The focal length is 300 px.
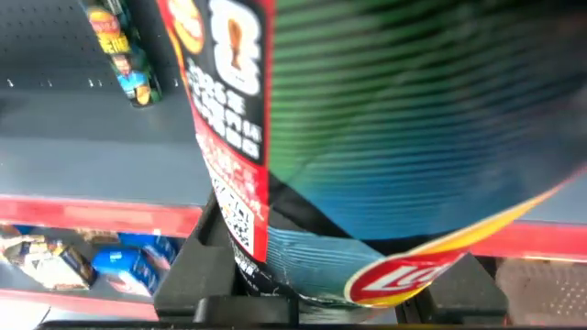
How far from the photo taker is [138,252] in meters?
0.67

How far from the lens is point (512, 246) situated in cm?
34.3

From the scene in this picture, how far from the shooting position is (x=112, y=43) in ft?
1.59

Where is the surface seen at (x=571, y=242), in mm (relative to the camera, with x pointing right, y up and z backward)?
(308, -86, -329)

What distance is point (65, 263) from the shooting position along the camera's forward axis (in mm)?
667

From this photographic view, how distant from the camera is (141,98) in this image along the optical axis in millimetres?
558

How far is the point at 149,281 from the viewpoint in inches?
27.22

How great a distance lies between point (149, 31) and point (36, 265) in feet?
1.89

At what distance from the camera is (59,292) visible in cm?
72.5

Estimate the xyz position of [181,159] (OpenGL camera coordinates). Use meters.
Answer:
(-0.169, 0.007, -0.457)

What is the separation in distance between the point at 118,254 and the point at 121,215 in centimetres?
30.8

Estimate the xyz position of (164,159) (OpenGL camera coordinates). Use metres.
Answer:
(-0.197, 0.007, -0.461)

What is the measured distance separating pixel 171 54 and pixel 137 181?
0.26m

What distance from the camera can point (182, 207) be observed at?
407 millimetres

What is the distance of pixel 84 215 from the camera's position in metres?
0.43

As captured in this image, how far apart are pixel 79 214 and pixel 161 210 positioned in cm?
13.8
